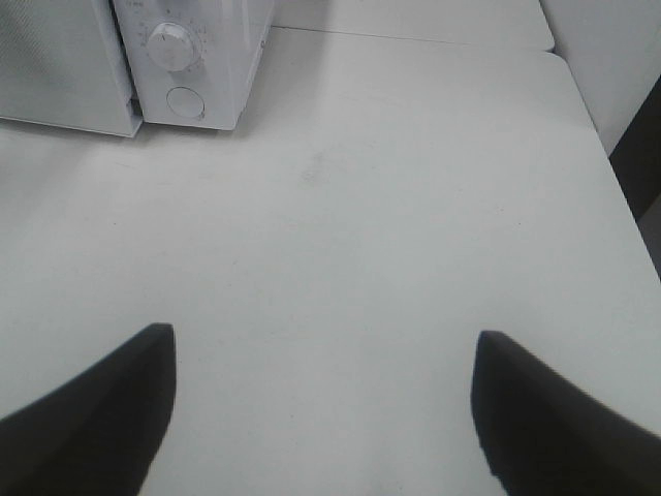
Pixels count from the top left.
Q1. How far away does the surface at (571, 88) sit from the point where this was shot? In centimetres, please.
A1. approximately 62.2 centimetres

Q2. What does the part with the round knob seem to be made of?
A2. Painted metal or plastic

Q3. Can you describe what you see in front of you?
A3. I see a mostly bare, pale surface that fills most of the view. At the top left is part of a grey appliance with round controls on its front. Two dark gripper fingers reach in from the bottom corners, with nothing held between them.

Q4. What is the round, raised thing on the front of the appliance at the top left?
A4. A control knob or dial

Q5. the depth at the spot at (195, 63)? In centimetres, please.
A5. approximately 46.5 centimetres

